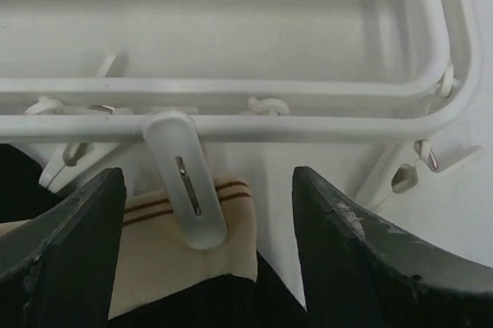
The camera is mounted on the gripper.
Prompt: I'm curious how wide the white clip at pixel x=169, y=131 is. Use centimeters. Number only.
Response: 1.4

